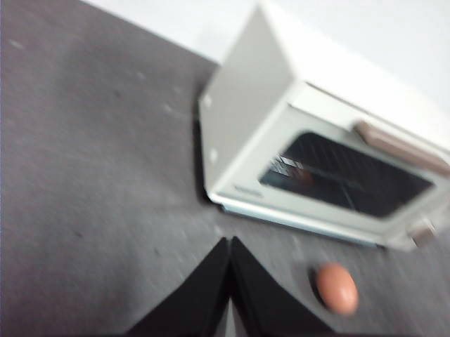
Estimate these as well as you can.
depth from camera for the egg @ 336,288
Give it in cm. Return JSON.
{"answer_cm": 37.6}
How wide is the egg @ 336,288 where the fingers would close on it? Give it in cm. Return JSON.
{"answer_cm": 4.5}
